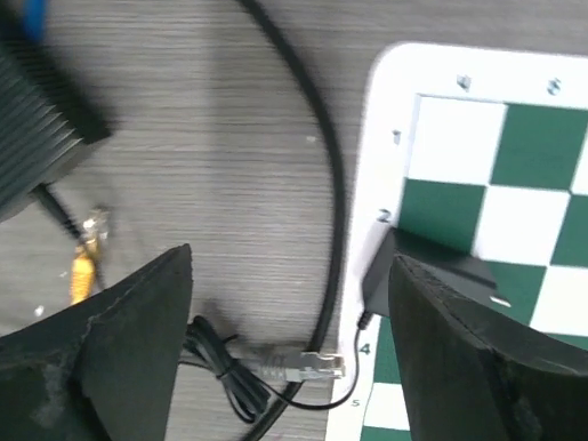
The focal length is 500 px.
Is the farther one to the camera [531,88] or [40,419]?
[531,88]

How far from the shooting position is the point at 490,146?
21.5 centimetres

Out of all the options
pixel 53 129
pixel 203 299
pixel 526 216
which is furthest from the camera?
pixel 203 299

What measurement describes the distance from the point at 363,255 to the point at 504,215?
6.7 centimetres

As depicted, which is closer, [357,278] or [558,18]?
[558,18]

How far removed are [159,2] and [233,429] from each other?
23.0 centimetres

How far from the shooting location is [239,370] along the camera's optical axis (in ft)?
0.816

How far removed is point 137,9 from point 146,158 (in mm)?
64

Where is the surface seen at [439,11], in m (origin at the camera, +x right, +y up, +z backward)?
(0.059, 0.084, -0.197)

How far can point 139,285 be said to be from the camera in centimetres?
11.4

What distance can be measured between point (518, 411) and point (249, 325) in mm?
206

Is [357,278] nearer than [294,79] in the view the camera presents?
No

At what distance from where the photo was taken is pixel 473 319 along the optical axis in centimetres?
9.3

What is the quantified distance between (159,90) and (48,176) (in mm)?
59

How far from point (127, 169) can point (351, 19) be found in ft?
0.398

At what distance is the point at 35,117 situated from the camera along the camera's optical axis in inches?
7.55

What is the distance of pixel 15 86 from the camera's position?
18.8 cm

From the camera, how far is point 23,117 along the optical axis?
192 millimetres

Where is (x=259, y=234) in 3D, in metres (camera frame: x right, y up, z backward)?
(-0.017, -0.007, -0.240)

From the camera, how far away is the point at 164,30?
0.676ft

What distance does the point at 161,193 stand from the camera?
9.25 inches

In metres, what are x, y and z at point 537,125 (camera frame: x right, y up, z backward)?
(0.105, 0.041, -0.210)

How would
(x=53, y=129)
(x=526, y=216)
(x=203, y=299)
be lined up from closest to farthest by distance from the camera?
(x=53, y=129) < (x=526, y=216) < (x=203, y=299)
